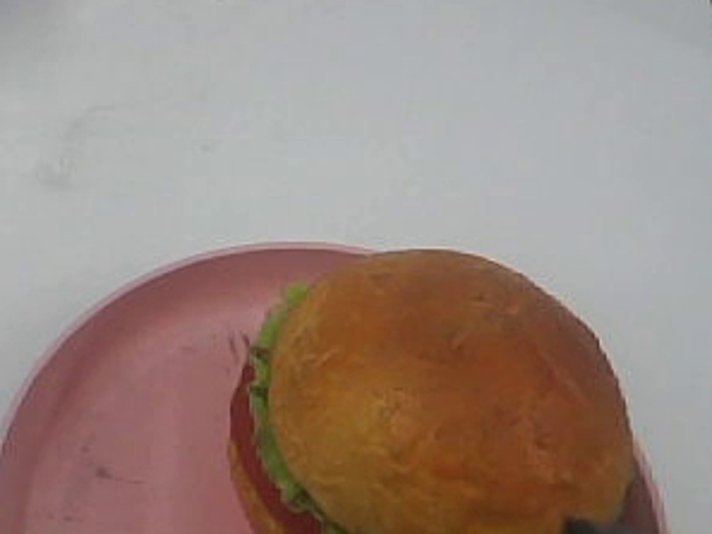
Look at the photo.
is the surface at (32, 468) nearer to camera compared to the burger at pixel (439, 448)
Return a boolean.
false

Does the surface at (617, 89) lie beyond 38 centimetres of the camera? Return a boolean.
true

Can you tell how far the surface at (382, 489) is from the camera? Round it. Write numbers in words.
thirty-one centimetres

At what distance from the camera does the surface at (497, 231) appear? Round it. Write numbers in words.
fifty-one centimetres

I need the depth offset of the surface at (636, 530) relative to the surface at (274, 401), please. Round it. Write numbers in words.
five centimetres

